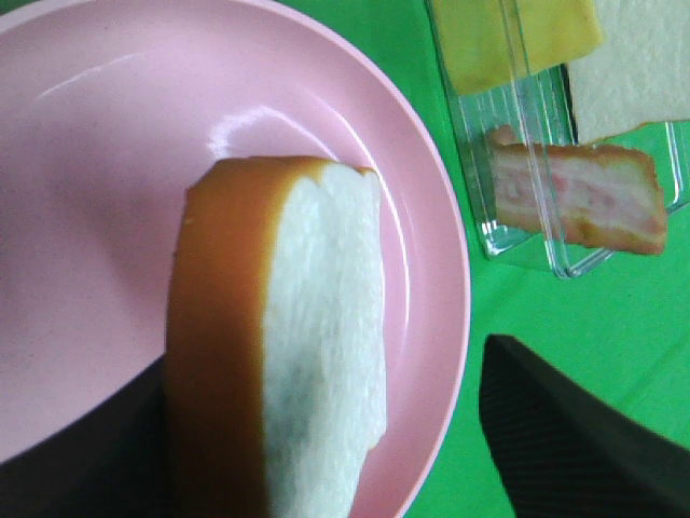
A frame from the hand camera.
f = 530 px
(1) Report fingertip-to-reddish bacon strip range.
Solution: 5.6 inches.
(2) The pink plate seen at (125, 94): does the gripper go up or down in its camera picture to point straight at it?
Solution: Up.
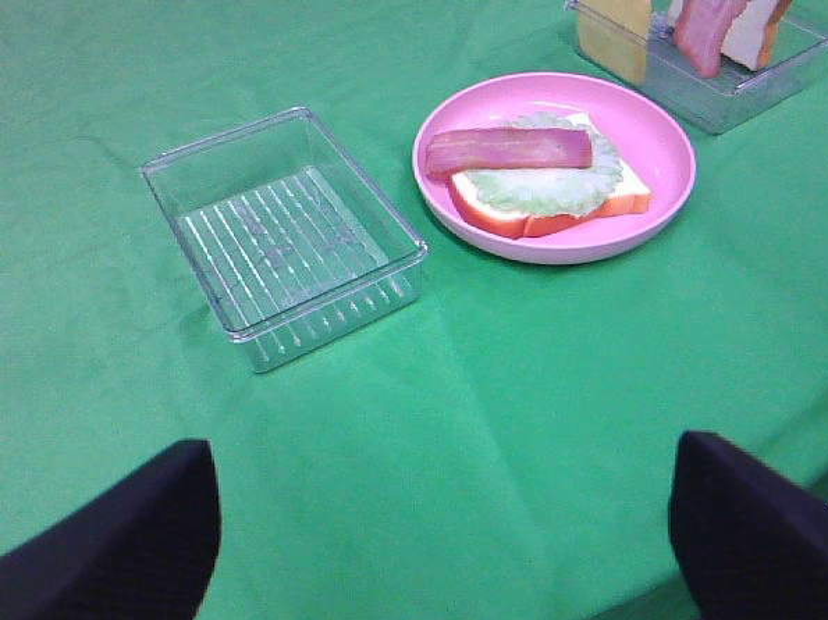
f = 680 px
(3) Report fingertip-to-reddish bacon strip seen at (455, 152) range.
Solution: 17.1 inches.
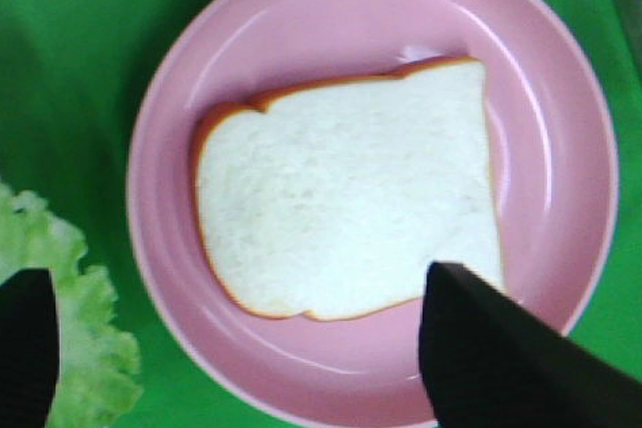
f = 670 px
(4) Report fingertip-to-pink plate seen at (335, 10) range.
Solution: 7.5 inches.
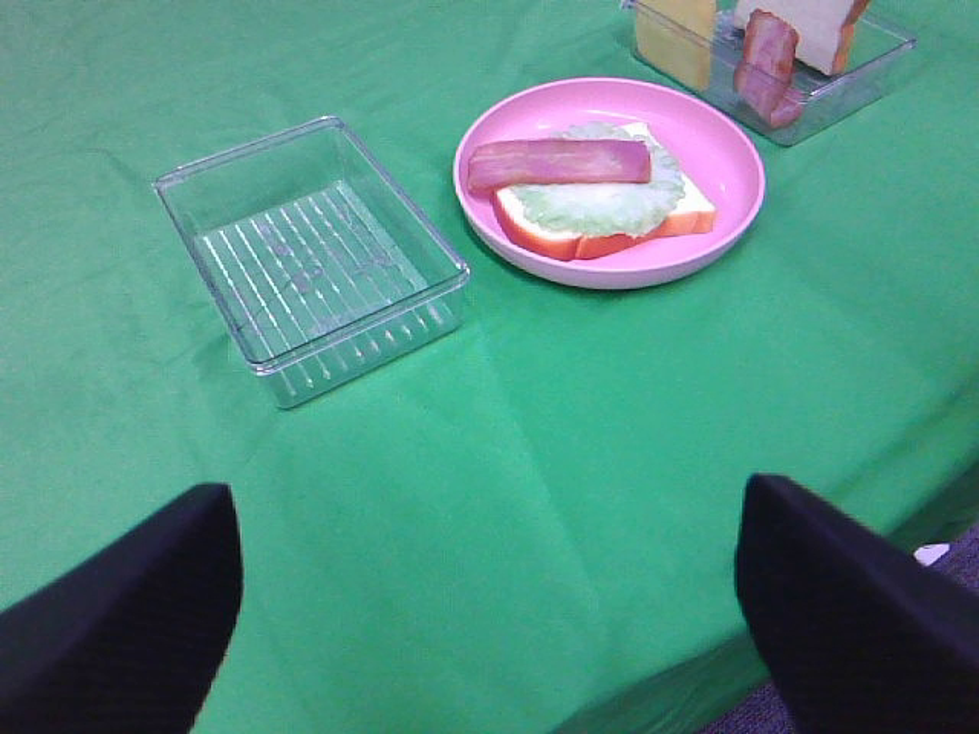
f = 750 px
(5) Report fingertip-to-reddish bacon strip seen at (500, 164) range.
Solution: 17.1 inches.
